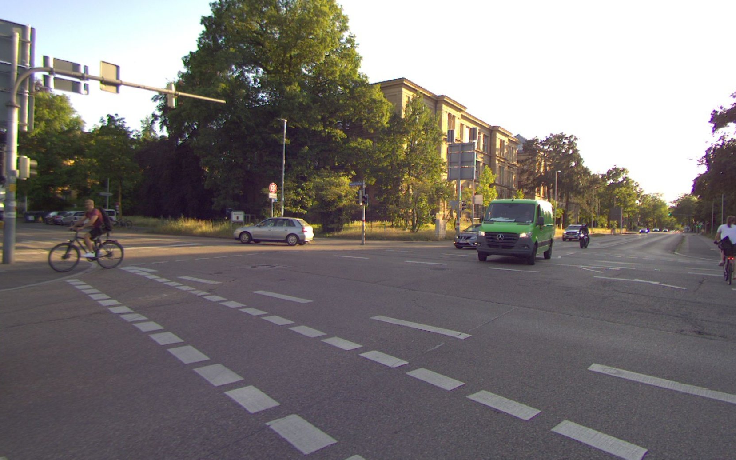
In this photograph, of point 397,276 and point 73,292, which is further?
point 397,276

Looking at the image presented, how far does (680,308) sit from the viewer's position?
7789 millimetres

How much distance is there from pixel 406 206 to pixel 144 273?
29.9 m

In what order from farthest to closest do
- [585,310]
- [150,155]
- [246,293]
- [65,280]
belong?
[150,155] > [65,280] > [246,293] > [585,310]

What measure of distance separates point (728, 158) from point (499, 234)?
27.2 meters

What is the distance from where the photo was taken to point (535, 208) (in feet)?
54.5

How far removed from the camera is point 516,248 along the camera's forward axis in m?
14.9

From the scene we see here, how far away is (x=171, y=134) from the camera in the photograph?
5193 centimetres

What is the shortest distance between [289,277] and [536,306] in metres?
5.34

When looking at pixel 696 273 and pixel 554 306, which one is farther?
pixel 696 273

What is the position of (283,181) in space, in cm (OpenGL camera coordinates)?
(-760, 420, -3924)

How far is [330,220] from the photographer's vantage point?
32.7m

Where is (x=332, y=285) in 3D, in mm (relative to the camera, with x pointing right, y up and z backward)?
(-736, -1085, -9042)

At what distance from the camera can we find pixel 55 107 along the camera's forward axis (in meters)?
66.2

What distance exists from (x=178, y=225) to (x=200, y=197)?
26.2 metres

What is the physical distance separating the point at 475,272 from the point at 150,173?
52.9 metres

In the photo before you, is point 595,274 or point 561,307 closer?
point 561,307

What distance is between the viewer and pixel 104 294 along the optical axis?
24.7ft

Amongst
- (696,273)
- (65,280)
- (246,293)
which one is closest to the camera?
(246,293)

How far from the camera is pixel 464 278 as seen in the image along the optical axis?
34.4 feet

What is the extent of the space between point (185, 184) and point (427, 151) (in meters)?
28.5

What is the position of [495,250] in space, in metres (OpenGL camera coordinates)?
(4.43, -0.68, -15.24)

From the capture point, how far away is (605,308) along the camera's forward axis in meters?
7.56
